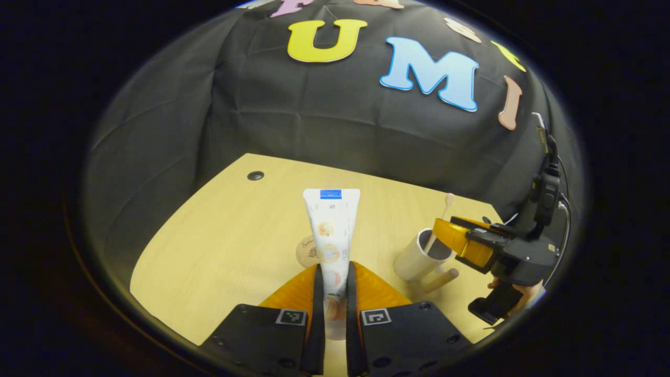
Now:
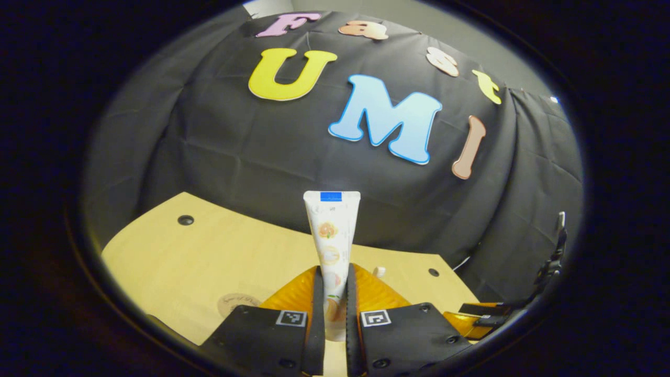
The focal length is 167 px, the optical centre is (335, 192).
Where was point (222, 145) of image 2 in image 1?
[277, 106]
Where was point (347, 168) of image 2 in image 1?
[404, 114]
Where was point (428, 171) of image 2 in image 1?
[478, 118]
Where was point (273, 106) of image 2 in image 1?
[321, 67]
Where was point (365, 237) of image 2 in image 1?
[425, 181]
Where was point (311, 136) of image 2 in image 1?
[365, 88]
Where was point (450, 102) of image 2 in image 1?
[484, 62]
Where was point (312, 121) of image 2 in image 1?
[363, 76]
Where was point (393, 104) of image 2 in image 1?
[435, 61]
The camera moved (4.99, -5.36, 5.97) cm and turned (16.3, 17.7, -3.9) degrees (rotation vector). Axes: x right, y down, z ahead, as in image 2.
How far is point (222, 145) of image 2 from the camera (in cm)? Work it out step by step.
Match in image 1: (277, 106)
Lens distortion: too large to triangulate
Estimated depth ≈ 58.1 cm
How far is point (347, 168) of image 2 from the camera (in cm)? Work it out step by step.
Match in image 1: (404, 114)
Lens distortion: too large to triangulate
Estimated depth ≈ 63.5 cm
